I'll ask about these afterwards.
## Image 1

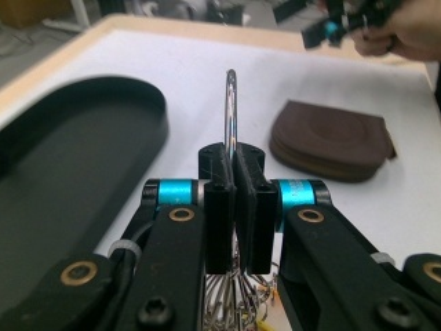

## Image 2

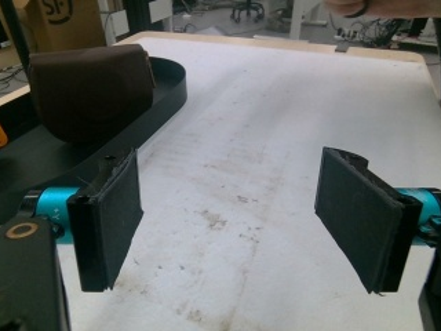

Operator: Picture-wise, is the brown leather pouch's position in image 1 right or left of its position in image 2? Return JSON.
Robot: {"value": "right"}
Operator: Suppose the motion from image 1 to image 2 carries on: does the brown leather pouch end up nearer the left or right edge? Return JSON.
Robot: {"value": "left"}
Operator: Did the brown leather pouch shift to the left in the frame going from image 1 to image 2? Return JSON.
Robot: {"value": "yes"}
